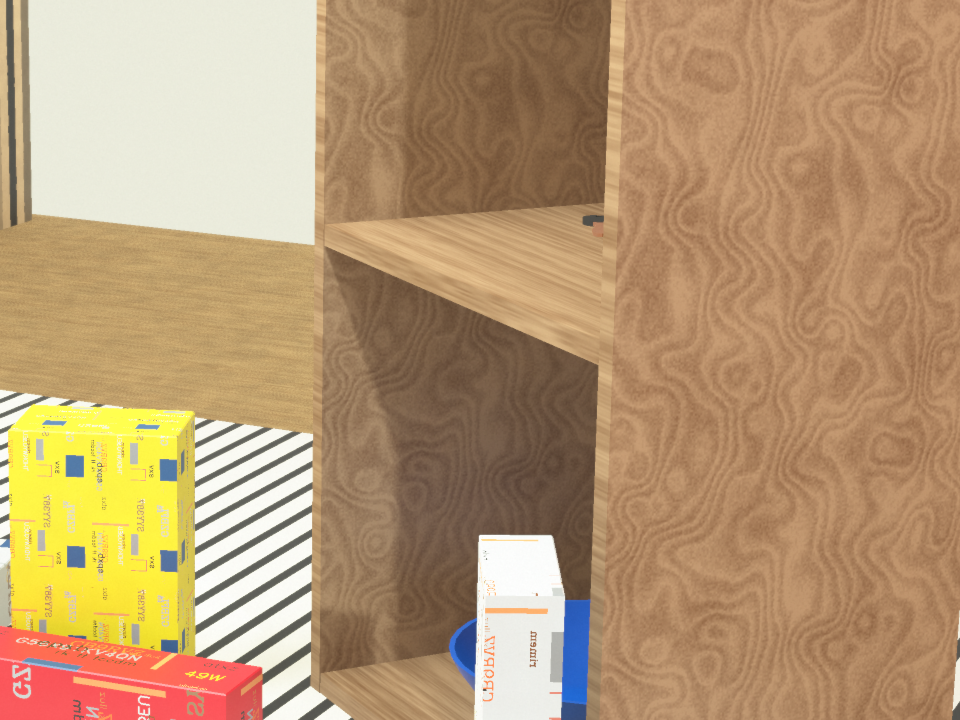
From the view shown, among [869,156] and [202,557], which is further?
[202,557]

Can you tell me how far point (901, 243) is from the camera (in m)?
1.287

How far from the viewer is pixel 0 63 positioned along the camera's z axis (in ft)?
20.453

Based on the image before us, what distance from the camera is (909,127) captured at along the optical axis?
127.4 cm

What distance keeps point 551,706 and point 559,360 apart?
0.415 metres

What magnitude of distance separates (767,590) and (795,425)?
0.084 m

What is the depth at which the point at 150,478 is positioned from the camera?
1.513 metres

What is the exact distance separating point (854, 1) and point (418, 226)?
0.339 meters

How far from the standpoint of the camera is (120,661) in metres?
1.484

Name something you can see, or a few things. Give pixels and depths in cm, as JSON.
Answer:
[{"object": "key", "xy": [595, 223], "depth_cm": 149.6}]

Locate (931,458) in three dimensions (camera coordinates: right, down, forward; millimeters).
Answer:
(227, 50, 1327)

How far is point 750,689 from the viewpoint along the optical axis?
130.5 cm

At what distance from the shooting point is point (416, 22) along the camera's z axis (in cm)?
148.8

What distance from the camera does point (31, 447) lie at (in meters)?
1.514

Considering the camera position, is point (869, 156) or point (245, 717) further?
point (245, 717)

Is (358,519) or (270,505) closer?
(358,519)

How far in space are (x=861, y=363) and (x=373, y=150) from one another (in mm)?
341

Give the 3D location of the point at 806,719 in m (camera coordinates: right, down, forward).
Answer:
(0.164, 0.181, 1.326)
